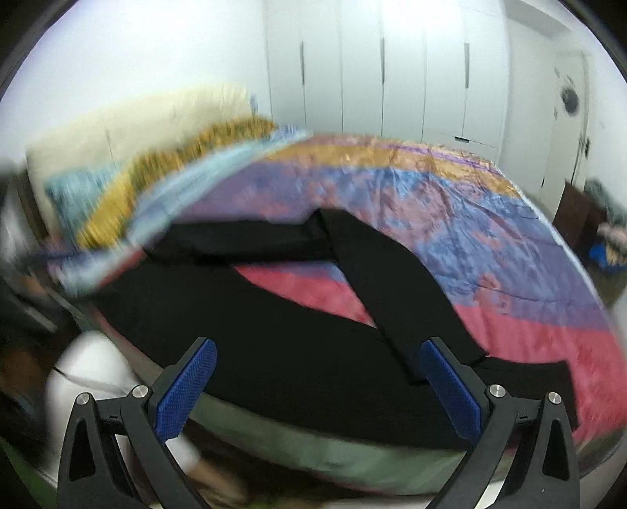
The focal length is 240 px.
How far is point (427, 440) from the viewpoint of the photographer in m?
0.183

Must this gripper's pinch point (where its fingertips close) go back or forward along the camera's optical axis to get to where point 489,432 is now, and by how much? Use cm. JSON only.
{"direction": "back", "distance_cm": 8.5}

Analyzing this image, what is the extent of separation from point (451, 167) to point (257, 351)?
109.8 cm

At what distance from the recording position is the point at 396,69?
4.990 ft

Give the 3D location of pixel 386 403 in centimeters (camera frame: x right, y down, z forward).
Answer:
(7.6, 14.8, 22.7)

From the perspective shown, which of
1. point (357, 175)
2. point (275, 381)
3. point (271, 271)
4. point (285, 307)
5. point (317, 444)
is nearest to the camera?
point (317, 444)

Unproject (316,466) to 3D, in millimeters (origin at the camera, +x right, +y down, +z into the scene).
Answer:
(0, 227, 208)

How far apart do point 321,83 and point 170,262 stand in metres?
2.280

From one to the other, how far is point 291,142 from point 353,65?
1.263m

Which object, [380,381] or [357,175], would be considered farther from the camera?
[357,175]

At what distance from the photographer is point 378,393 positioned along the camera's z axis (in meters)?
0.238

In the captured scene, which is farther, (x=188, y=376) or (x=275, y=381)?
(x=275, y=381)

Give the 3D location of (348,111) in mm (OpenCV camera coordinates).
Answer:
(311, -1512, 1945)

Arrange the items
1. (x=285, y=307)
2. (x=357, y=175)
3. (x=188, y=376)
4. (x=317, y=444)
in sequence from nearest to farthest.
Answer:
(x=188, y=376), (x=317, y=444), (x=285, y=307), (x=357, y=175)

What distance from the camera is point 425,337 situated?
0.299 metres

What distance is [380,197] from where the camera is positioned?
66.9 cm

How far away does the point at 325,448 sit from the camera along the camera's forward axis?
208 millimetres

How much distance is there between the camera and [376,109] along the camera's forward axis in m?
1.849

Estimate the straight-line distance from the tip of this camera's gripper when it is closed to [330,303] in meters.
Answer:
0.255

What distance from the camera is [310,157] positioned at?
1.038 m

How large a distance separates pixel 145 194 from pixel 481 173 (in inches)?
58.11

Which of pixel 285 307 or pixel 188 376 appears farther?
pixel 285 307

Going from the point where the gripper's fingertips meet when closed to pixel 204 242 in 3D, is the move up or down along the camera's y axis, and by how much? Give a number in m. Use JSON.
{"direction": "up", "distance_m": 0.095}

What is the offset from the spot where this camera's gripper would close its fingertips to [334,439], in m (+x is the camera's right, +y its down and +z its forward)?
(0.018, 0.144, 0.079)

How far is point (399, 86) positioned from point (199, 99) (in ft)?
5.485

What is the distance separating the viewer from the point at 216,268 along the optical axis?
43.7 cm

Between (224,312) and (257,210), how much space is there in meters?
0.372
